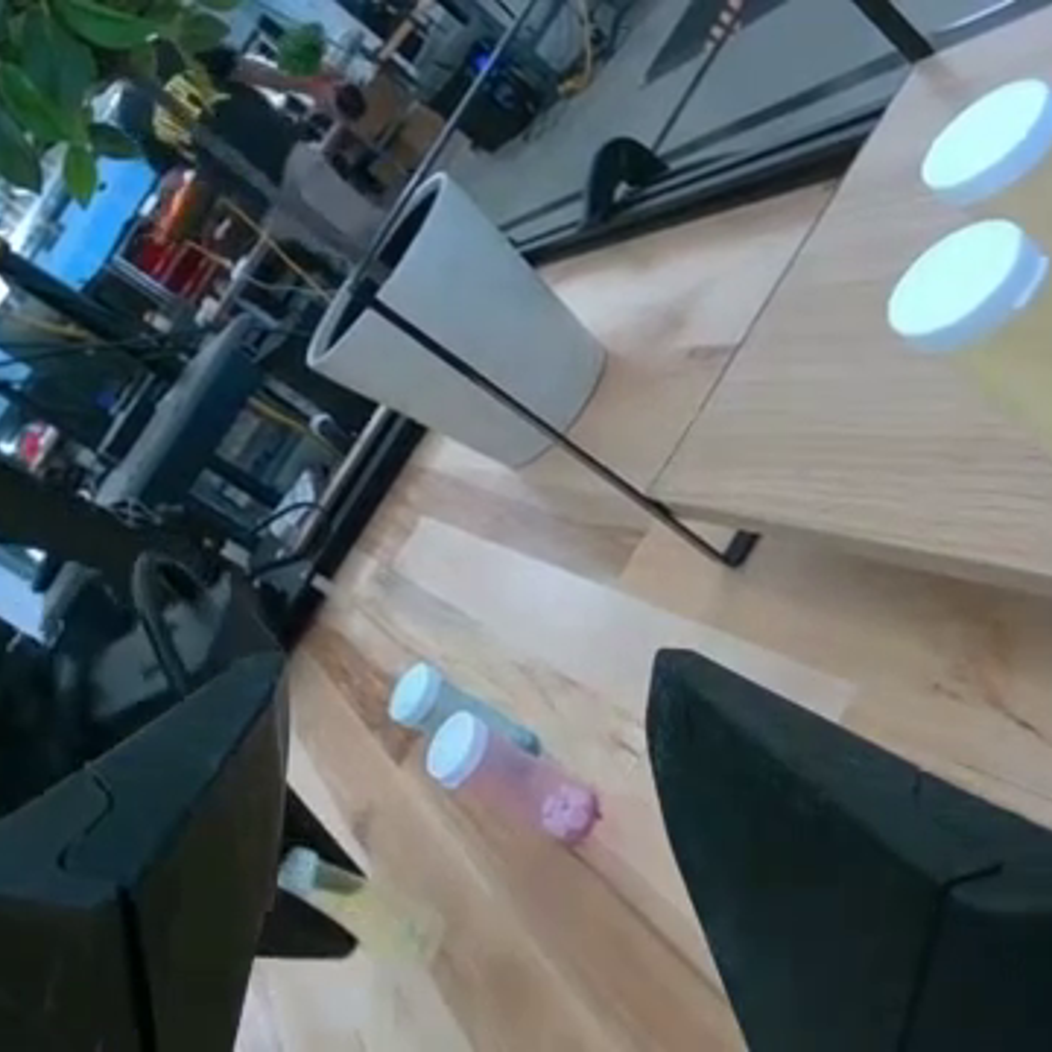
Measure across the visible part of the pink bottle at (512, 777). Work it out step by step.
Actual size ≈ 7.0 cm
Edge pixels: (433, 738), (598, 820)
Size in the image = √((598 - 433)² + (820 - 738)²) = 184 px
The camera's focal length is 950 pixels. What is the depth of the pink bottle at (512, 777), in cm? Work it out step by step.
Depth = focal length · actual size / size in the image = 950 · 7.0 / 184 = 36.1 cm
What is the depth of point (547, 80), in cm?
403.3
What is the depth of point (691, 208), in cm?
57.6
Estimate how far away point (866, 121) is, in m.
0.427
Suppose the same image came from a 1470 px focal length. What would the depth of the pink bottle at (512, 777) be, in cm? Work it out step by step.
Depth = focal length · actual size / size in the image = 1470 · 7.0 / 184 = 55.9 cm
